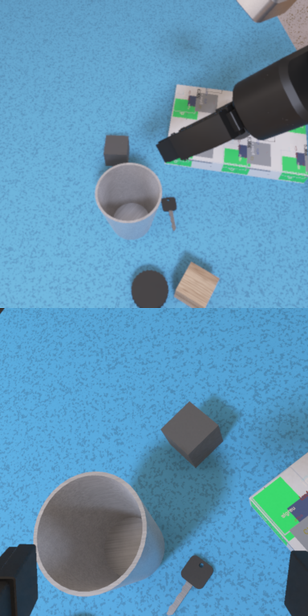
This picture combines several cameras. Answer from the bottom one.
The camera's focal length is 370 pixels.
| lateral correction for the cup | left |
| Euclidean distance to the key from fingertips | 18.6 cm |
| sideways alignment to the block | 3.7 cm right |
| TCP to the cup along tool axis | 18.5 cm |
| fingertip plane to the block | 19.2 cm |
